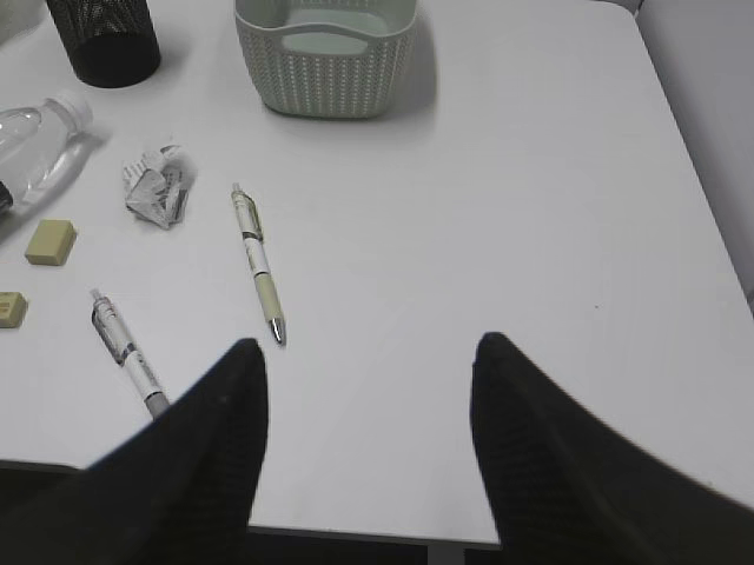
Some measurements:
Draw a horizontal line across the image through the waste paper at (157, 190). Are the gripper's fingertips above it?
No.
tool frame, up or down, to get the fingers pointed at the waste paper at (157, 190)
Go down.
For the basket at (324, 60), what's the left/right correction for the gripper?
My estimate is 3.1cm left.
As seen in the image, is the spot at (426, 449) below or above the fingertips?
The spot at (426, 449) appears below the fingertips in the image.
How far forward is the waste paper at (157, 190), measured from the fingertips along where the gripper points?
32.6cm.
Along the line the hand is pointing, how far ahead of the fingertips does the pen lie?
27.1cm ahead.
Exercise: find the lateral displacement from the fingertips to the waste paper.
Close to 15.8cm left.
